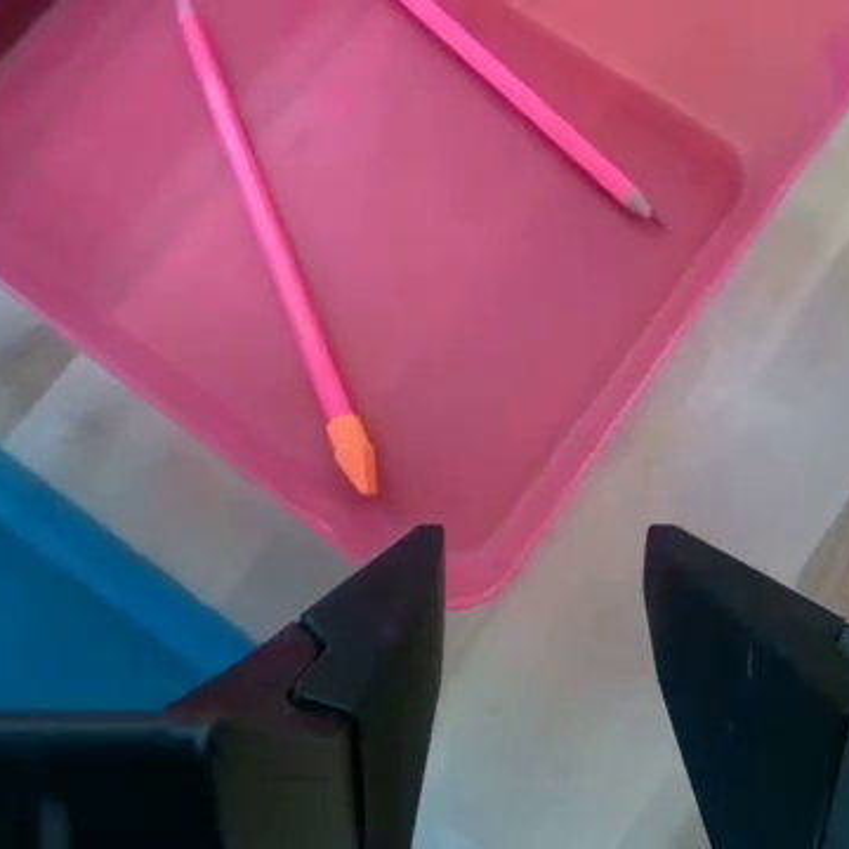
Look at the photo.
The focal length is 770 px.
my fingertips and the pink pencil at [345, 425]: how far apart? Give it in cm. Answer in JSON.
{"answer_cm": 13.2}

